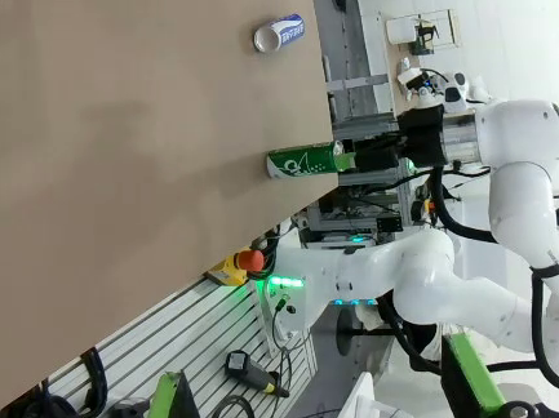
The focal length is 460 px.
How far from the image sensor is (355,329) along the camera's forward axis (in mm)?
3588

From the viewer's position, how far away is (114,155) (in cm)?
48.7

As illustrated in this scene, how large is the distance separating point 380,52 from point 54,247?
172.93 inches

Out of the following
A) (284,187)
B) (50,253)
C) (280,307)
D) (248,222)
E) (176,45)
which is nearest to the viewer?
(50,253)

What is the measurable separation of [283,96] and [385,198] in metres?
2.111

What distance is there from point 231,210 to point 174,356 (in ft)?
0.875

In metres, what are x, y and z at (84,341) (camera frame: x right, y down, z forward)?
(-0.201, 0.133, 0.436)

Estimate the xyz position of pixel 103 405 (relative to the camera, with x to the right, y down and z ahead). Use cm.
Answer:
(-24.2, 26.3, 56.5)

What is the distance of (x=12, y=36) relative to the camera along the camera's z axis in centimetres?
36.4

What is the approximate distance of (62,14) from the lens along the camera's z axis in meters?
0.415

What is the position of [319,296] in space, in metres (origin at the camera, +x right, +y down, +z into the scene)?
(0.085, 0.188, 0.989)

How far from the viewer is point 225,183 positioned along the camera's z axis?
681 millimetres

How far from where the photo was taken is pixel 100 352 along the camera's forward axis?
23.82 inches

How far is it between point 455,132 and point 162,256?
1.360ft

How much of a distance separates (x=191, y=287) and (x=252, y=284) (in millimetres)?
192

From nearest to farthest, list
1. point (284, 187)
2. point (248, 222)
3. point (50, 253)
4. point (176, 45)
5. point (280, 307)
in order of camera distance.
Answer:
point (50, 253)
point (176, 45)
point (248, 222)
point (284, 187)
point (280, 307)

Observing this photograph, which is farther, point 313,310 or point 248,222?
point 313,310

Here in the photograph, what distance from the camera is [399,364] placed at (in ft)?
13.661

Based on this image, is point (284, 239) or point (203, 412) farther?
point (284, 239)

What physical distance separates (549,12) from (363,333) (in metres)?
3.274

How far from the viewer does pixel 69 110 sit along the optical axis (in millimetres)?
431

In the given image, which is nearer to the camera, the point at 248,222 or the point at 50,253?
the point at 50,253

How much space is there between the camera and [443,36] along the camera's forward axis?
8.357 ft
